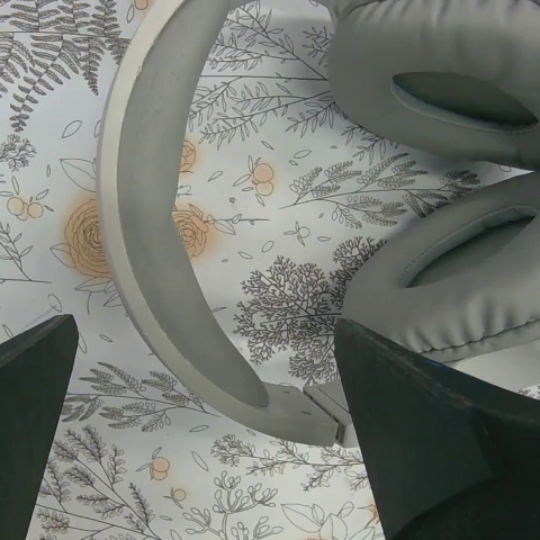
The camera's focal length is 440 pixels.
side-to-side offset of the earcup at x=470, y=79 from fingertips
Tell me briefly.
Roughly 9.6cm to the right.
Tool tip moves 20cm along its heading. Still short of the earcup at x=470, y=79 afterwards? Write 1 for yes and 0 for no.
0
